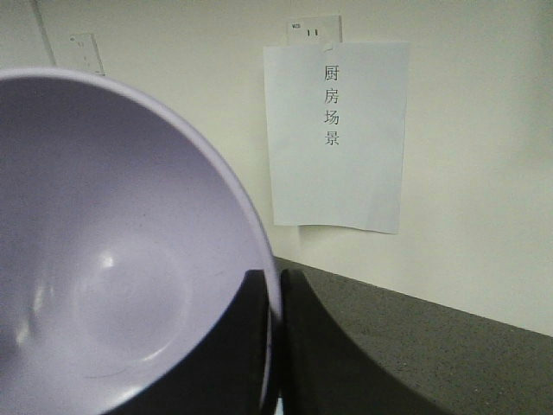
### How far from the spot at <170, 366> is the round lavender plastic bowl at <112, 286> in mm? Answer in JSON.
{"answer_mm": 39}

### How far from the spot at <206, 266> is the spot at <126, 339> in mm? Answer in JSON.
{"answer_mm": 44}

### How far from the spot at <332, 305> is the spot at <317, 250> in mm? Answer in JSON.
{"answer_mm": 115}

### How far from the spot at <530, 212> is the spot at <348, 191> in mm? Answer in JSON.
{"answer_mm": 251}

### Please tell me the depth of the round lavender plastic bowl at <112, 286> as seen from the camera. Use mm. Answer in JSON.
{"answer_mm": 170}

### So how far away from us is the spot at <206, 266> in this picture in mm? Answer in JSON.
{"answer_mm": 159}

